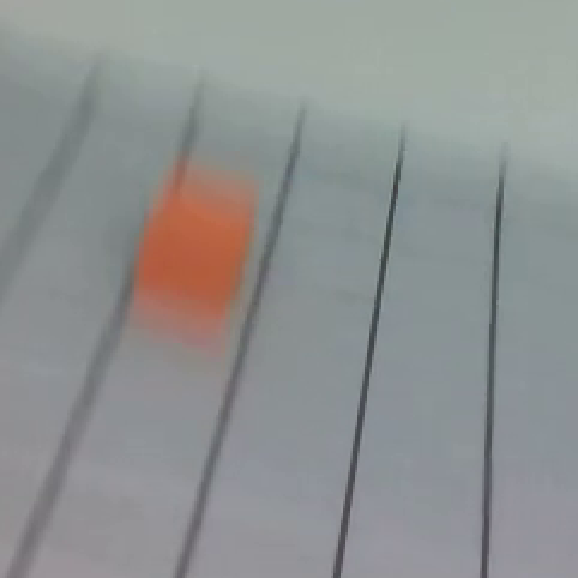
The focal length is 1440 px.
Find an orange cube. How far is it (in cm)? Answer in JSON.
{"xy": [195, 243], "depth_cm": 53.6}
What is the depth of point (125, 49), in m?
0.677
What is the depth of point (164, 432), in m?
0.495
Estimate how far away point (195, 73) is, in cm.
68.1
